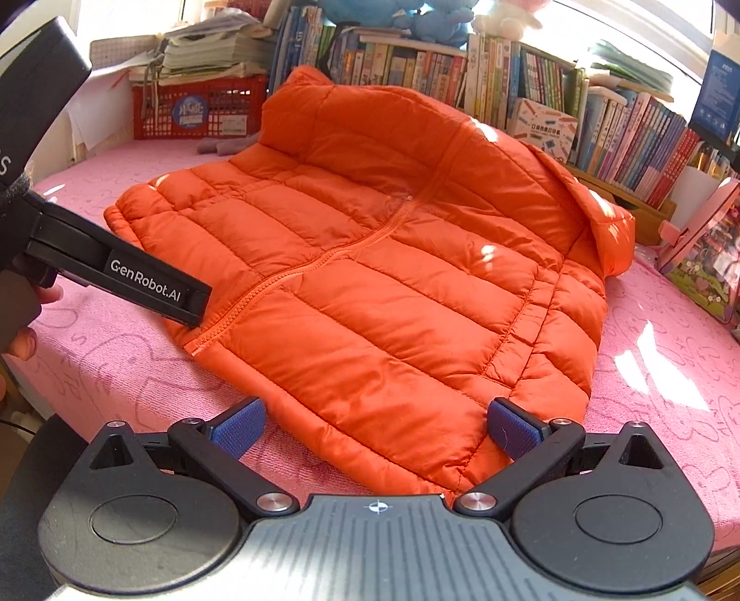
Operator: Quick check: how far is pixel (549, 438) from the books at (601, 115)?
Robot: 67.8 centimetres
Operator: Identify whichever of the books at (601, 115) and pixel (549, 438) lies farther from the camera.
Robot: the books at (601, 115)
Operator: distance from pixel (155, 542) to pixel (436, 545)?
Robot: 4.6 centimetres
